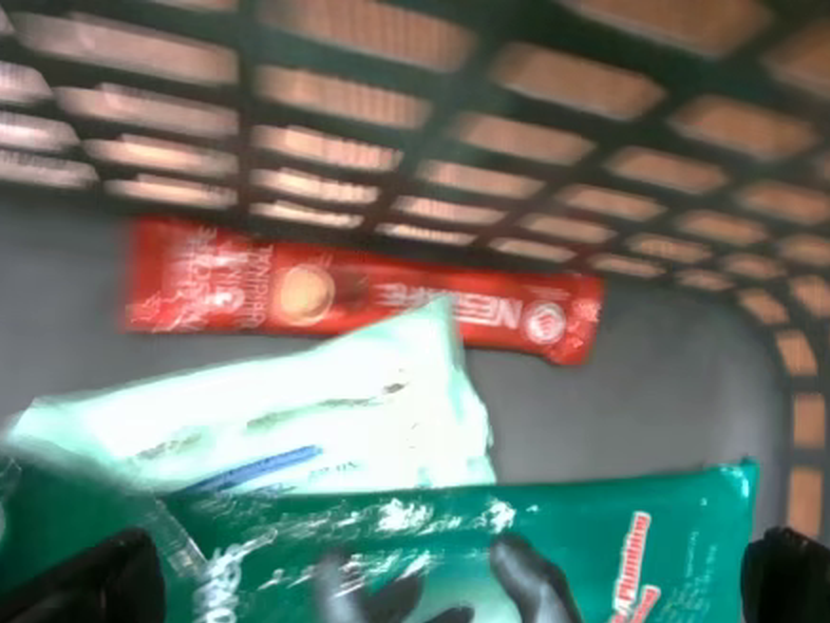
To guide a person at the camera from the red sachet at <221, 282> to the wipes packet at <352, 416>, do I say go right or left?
Right.
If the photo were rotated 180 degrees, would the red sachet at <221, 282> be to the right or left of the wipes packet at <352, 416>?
Right.
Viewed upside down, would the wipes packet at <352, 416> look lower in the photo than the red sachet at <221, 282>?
No.
